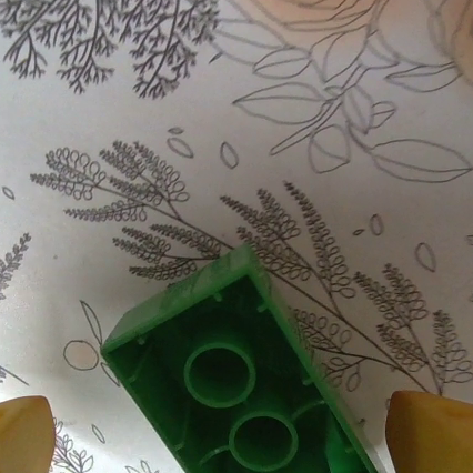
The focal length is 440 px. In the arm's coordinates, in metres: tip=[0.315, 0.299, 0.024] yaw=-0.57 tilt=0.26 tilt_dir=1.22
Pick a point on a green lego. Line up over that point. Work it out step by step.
Green lego: pixel (245, 400)
Going straight down, the gripper lands at: (220, 414)
Offset right in the picture ≈ 0.005 m
Offset up in the picture ≈ 0.009 m
Picture right, in the arm's axes = (cos(yaw), sin(yaw)) = (cos(-0.57), sin(-0.57)) = (0.842, -0.540)
Picture up, in the arm's axes = (-sin(yaw), cos(yaw)) = (0.540, 0.842)
Move = offset right · picture right + offset up · picture up = 0.005 · (0.842, -0.540) + 0.009 · (0.540, 0.842) = (0.009, 0.005) m
New position = tip + move = (0.315, 0.299) + (0.009, 0.005) = (0.324, 0.304) m
Distance to move = √(0.009² + 0.005²) = 0.010 m
Already lined up (within 0.02 m)? 0.010 < 0.02, so yes
